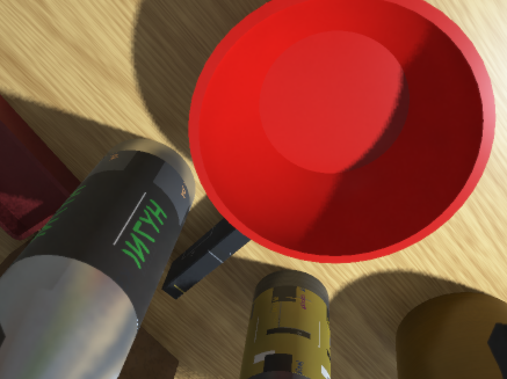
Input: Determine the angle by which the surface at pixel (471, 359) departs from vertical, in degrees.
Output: 1°
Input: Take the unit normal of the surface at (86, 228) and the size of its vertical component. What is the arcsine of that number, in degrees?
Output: 0°
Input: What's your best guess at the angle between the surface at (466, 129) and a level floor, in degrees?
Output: 74°
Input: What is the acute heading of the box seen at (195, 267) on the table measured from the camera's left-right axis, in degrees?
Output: 46°
